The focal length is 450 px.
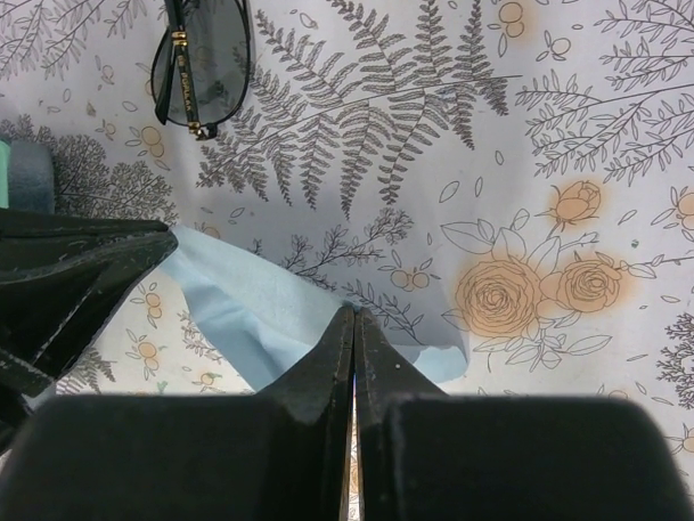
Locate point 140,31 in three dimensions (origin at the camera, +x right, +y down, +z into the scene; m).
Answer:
(-0.101, -0.112, 0.219)

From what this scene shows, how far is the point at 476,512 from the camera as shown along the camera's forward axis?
0.092ft

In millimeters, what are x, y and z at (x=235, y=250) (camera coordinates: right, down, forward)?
(-51, -5, 207)

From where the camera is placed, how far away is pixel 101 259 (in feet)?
0.600

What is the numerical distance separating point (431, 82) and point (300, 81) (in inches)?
2.37

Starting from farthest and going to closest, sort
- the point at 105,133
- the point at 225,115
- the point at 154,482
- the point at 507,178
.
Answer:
the point at 105,133 → the point at 225,115 → the point at 507,178 → the point at 154,482

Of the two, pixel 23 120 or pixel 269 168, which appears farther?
pixel 23 120

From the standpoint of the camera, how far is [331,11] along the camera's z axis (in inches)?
7.66

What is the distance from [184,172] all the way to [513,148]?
165 mm

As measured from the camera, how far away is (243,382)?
0.890ft

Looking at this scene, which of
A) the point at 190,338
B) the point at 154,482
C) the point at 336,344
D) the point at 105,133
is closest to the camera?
the point at 154,482

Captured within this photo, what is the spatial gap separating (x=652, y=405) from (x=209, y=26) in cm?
28.0

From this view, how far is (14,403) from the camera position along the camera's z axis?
0.171 metres

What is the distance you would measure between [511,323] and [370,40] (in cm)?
14.7

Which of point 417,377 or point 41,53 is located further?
point 41,53

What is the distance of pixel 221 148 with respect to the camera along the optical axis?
0.228 meters

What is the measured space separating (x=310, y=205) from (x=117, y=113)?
0.375 ft

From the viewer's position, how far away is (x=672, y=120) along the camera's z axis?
0.572 feet

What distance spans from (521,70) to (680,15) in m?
0.058

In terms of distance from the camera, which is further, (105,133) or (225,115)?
(105,133)

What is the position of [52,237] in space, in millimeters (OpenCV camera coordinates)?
(-110, -9, 168)

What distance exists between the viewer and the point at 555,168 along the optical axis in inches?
7.51

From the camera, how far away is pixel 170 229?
21.9 cm
